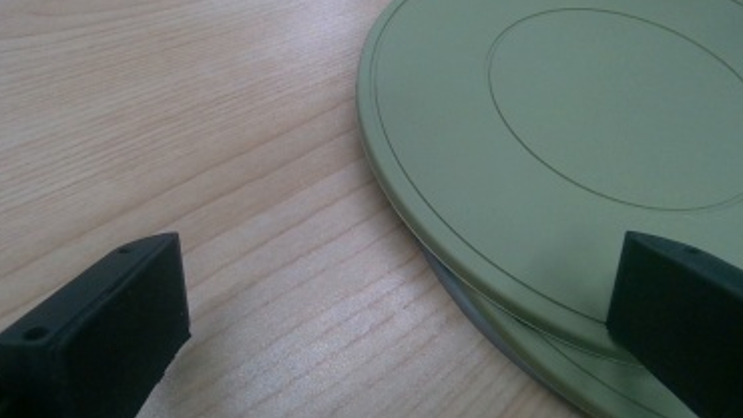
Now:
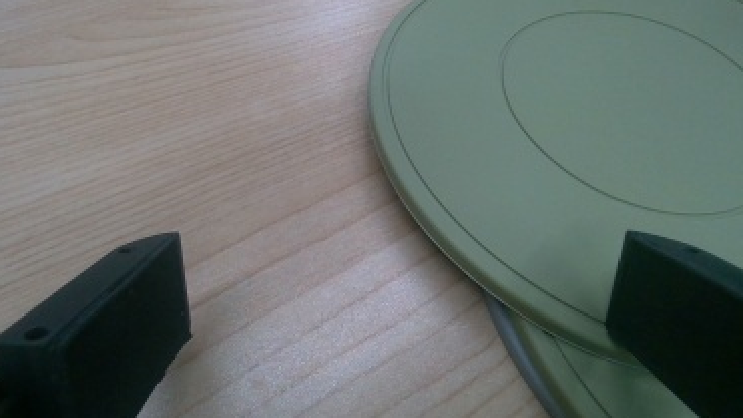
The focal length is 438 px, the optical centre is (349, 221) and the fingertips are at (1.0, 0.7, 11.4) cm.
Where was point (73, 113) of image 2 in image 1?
[32, 79]
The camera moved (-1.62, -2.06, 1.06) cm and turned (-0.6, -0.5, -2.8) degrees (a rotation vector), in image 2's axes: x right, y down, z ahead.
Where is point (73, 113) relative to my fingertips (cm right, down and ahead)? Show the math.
In image 1: (32, 79)
Lens distortion: small
With the camera's turn undone = (32, 79) rotated by (0.6, 0.5, 2.8) degrees = (44, 60)
Disparity in y = 60 - 113 = -53 px
Pixels from centre = 60 - 221 = -161 px
Depth = (focal length × move down - pixels from centre × move ahead) / disparity = (438 × (-2.06) - (-161) × 1.06) / (-53) = (-902.28 - (-170.66)) / (-53) = -731.62 / (-53) = 13.8 cm
Right of the camera = (x - centre x) × depth / focal length = (73 - 349) × 13.8 / 438 = -8.7 cm
Down from the camera = (y - centre y) × depth / focal length = (113 - 221) × 13.8 / 438 = -3.4 cm
From the fingertips = (right, down, depth) - fingertips = (-8.7, -3.4, 13.8) - (1.0, 0.7, 11.4) = (-9.7, -4.1, 2.4) cm
Would the fingertips close on that exact spot? no
